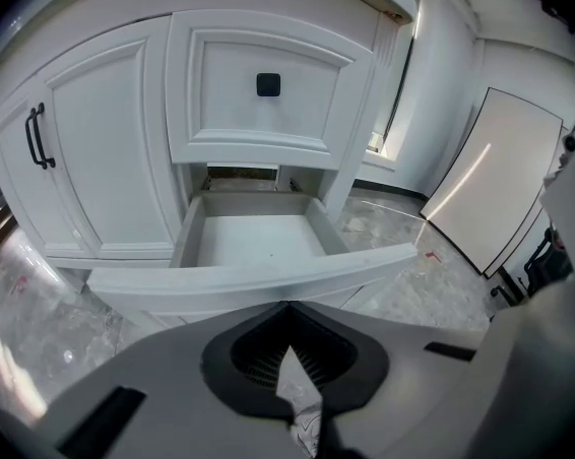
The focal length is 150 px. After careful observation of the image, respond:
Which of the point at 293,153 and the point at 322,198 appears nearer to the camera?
the point at 293,153

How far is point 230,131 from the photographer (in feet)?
0.644

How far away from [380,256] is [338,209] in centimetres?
23.9

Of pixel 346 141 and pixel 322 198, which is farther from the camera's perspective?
pixel 322 198

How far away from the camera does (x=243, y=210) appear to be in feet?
1.104

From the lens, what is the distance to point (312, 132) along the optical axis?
0.226 m

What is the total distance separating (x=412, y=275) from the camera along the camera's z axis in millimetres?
696

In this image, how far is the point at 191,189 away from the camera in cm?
27.9

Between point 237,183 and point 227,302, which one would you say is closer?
point 227,302

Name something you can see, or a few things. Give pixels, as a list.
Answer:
- black knob (268, 84)
- black handle (35, 136)
- white panel (490, 182)
- white sink cabinet (104, 132)

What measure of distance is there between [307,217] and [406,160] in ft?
6.267

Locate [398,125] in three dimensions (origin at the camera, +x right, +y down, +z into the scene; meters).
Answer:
(1.224, -1.151, 1.275)

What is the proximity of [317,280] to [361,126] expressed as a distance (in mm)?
277

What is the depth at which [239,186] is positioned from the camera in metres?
1.138

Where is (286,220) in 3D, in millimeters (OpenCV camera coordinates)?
(-1, -20, 354)

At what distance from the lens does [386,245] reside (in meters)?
0.872

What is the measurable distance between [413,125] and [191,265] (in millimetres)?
2118

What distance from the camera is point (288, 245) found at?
0.301 meters
